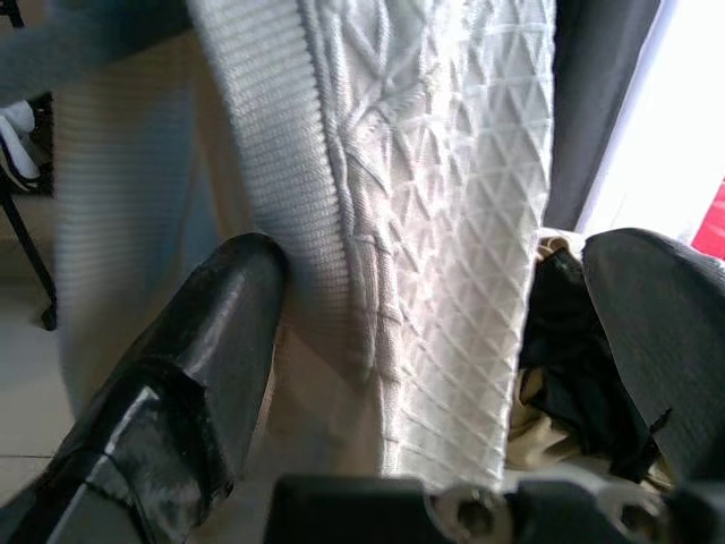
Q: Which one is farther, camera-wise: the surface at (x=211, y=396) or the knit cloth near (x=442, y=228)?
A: the knit cloth near (x=442, y=228)
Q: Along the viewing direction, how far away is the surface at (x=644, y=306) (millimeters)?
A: ~81 mm
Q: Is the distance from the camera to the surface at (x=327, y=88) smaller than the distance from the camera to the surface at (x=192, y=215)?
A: yes
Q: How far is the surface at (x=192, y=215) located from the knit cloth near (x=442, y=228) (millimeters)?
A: ~66 mm
